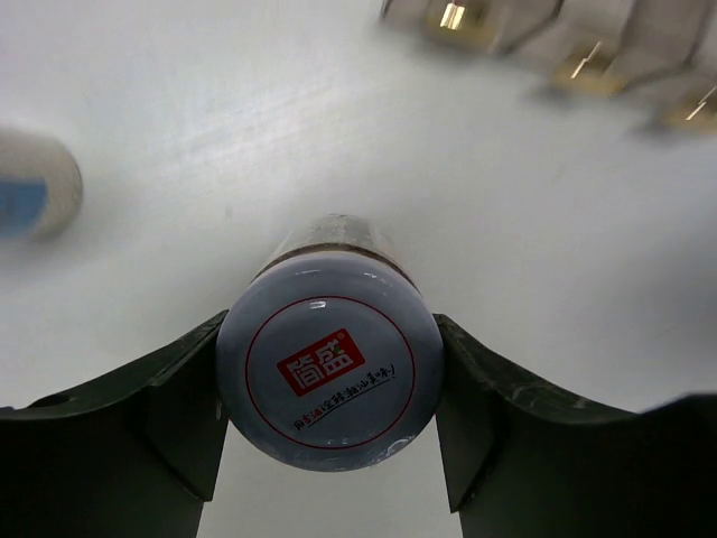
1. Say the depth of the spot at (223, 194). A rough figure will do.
26 cm
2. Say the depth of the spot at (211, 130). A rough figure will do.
26 cm
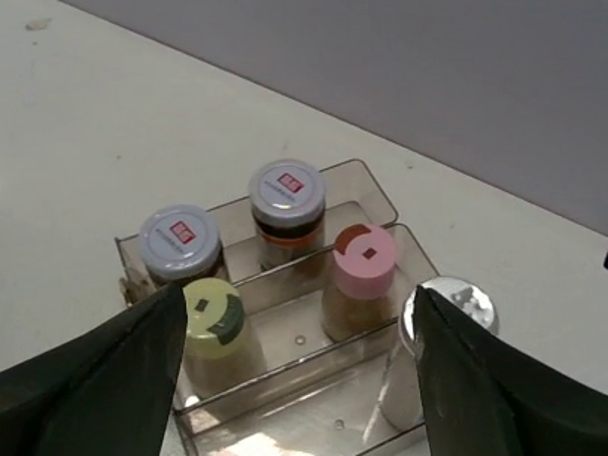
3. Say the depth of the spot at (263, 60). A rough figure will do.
65 cm
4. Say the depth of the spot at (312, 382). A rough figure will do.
47 cm
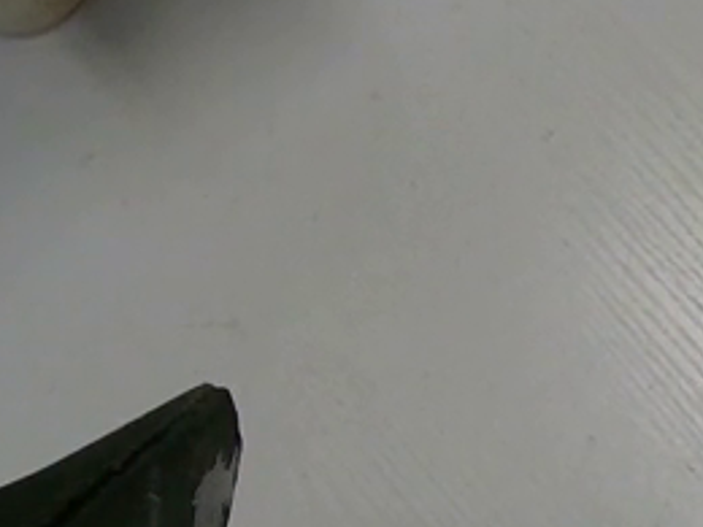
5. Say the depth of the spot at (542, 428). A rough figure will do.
35 cm
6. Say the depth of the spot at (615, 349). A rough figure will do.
35 cm
